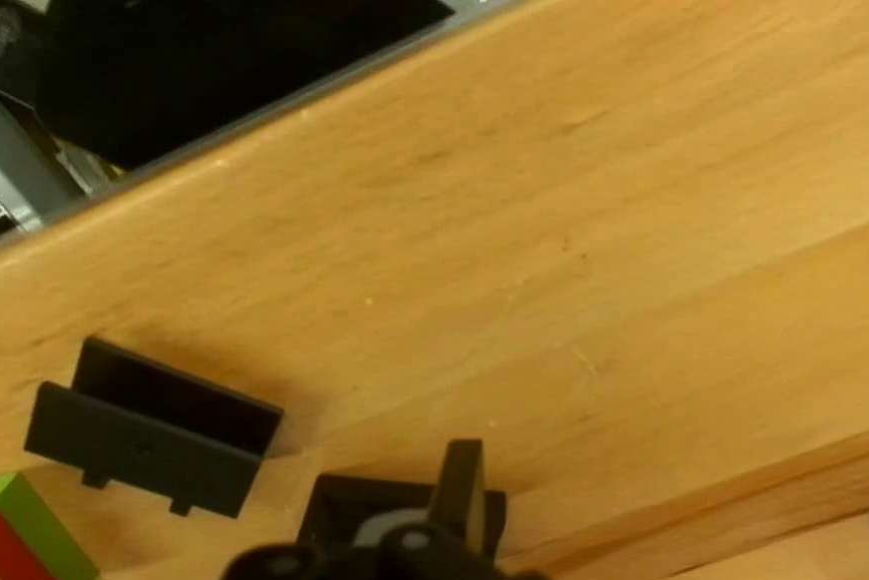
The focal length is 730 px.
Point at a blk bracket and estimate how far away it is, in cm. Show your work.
Position in the image: (155, 429)
Endpoints: (129, 484), (173, 369)
Size in the image = sqrt((173 - 129)^2 + (484 - 369)^2) = 123 px
Real size: about 4.5 cm
Depth = focal length * real size / size in the image = 730 * 4.5 / 123 = 26.7 cm
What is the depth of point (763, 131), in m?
0.252
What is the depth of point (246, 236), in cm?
26.1
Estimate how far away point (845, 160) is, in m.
0.259
